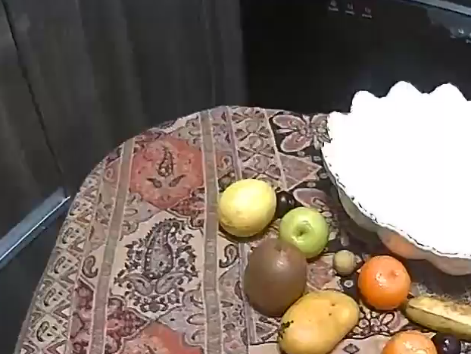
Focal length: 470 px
1. If the orange at (x=385, y=283) were slid straight up to the top edge of the photo, would it still be in the left half?
no
2. Approaching the yellow lemon to sweep it over to the spotted banana: come at it from the right or left, in camera terms?
left
3. Cutting the photo along a vertical line between the spotted banana and the orange at (x=385, y=283), which half, right or left, would the orange at (x=385, y=283) end up in?
left
